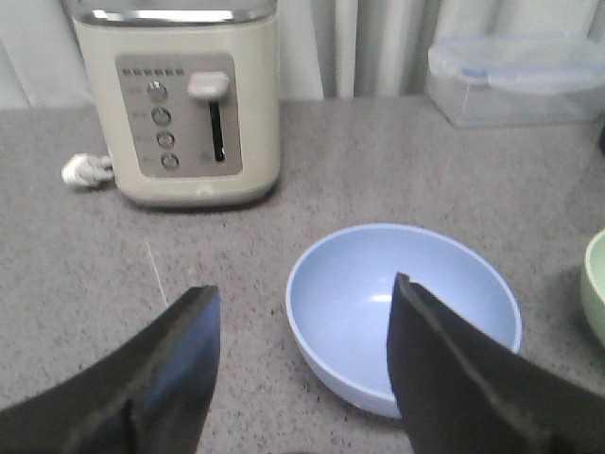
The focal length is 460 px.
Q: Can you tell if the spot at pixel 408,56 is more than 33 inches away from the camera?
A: no
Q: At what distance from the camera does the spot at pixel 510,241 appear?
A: about 15.7 inches
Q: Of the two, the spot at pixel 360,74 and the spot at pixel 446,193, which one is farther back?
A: the spot at pixel 360,74
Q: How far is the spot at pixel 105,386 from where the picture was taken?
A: about 2.8 inches
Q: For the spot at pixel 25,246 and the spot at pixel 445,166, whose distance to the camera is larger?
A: the spot at pixel 445,166
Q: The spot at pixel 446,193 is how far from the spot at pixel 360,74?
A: about 10.4 inches
